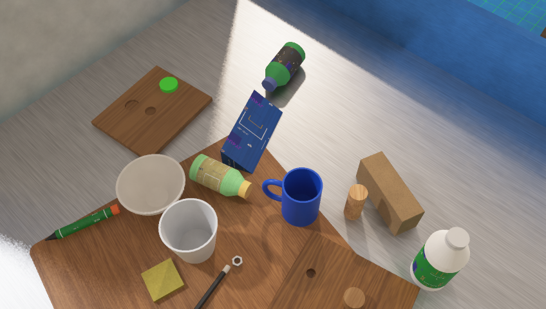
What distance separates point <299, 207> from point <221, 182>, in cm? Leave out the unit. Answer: 14.8
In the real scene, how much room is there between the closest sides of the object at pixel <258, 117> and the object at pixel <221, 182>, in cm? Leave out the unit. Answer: 1.4
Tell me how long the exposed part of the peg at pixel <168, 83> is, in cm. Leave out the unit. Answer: 0.8
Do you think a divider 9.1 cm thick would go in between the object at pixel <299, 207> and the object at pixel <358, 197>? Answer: No
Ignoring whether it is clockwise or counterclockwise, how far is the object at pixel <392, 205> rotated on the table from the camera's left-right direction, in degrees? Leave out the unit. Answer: 65
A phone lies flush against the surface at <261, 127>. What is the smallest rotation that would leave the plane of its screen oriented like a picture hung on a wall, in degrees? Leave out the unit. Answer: 54
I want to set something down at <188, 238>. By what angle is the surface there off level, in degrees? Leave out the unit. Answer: 0
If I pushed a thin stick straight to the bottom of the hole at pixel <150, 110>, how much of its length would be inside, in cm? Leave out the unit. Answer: 0.7
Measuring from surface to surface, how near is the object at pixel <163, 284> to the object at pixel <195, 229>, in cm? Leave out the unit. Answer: 1.3
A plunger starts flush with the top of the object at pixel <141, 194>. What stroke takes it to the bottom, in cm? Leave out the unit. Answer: 5.1
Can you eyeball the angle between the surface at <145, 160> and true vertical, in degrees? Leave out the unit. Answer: 20
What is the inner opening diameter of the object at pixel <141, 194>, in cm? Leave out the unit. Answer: 11.0
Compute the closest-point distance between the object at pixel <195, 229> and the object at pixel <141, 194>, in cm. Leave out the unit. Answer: 2.2
